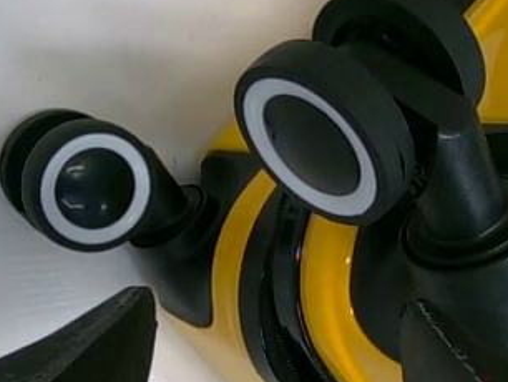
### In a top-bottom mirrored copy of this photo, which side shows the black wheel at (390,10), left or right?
right

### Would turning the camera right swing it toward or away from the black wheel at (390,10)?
toward

